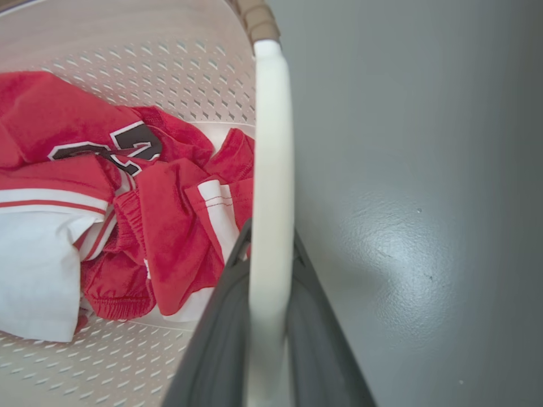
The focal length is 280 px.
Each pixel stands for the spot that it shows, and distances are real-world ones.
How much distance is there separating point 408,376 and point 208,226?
208 millimetres

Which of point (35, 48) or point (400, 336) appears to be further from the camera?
point (400, 336)

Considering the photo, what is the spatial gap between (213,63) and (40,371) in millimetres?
249

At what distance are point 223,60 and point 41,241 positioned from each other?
185 mm

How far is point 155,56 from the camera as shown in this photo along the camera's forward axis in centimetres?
17.6

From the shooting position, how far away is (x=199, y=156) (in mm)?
243

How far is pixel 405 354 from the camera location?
9.22 inches

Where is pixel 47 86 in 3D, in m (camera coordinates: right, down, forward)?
(-0.160, -0.084, 0.186)

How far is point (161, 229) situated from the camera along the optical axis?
0.664 feet

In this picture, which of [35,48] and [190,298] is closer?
[35,48]

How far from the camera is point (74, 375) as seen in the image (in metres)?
0.187

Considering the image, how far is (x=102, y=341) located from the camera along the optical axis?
0.220 metres

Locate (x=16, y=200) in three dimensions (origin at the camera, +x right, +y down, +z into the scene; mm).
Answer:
(-182, -2, 185)

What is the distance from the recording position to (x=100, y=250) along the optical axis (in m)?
0.222

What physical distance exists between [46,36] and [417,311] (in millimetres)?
333

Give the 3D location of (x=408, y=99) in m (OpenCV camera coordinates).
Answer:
(0.120, -0.091, 0.245)

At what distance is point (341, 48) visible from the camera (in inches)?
9.94

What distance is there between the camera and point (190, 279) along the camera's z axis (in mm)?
219

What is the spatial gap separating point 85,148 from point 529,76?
14.29 inches

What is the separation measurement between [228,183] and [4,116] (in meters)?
0.168
